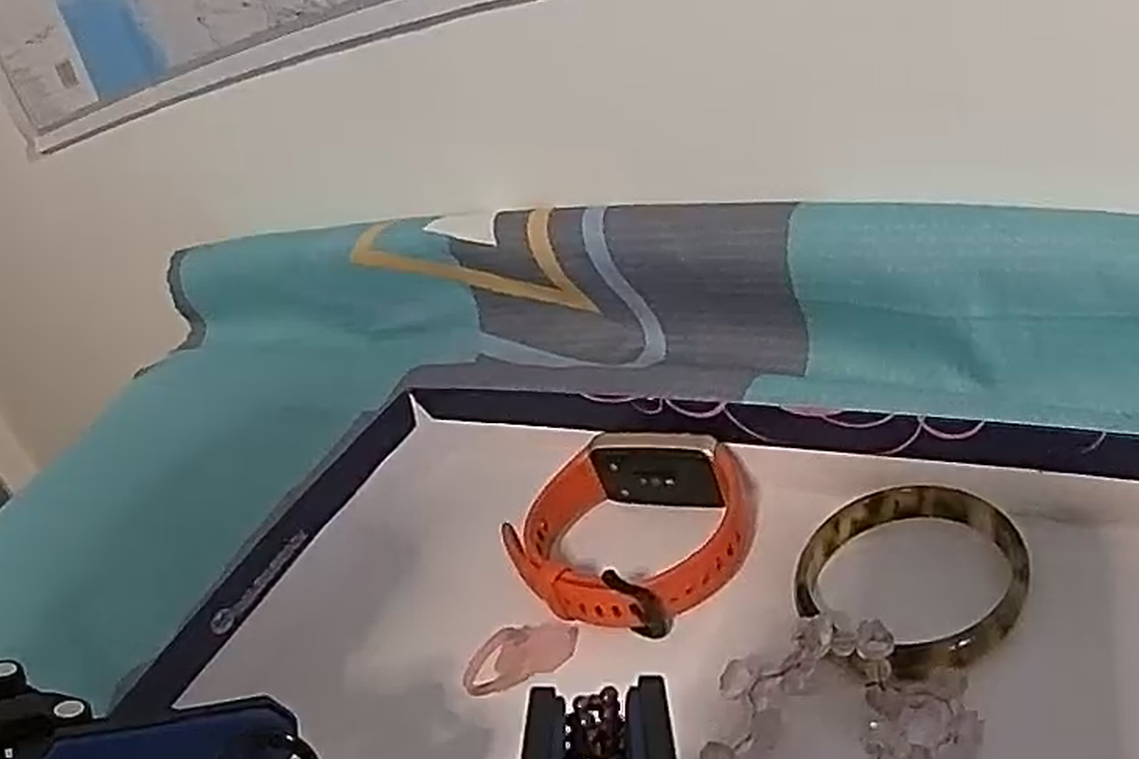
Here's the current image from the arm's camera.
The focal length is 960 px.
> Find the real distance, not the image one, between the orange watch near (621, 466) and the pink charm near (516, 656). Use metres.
Close to 0.067 m.
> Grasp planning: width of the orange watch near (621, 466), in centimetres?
The orange watch near (621, 466): about 6.7 cm.
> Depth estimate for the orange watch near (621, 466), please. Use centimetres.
The depth is 29.0 cm.
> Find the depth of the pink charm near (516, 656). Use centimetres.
Roughly 26.3 cm from the viewpoint.
